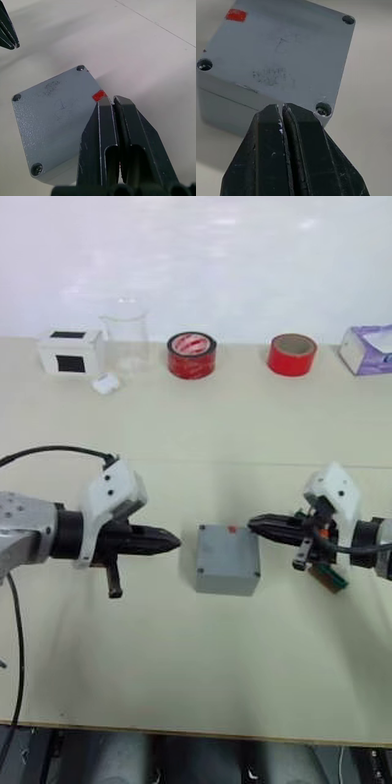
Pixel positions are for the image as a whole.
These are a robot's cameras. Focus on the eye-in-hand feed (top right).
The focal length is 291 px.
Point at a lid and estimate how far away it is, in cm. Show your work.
Location: (275, 51)
Opposite edges: (216, 33), (342, 75)
Span in pixels = sqrt((342 - 216)**2 + (75 - 33)**2) = 133 px
Actual span ~ 7.4 cm
Distance = focal length * actual span / span in pixels = 291 * 7.4 / 133 = 16.2 cm
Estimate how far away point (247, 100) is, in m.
0.155
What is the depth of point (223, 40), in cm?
16.1
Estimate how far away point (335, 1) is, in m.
0.281
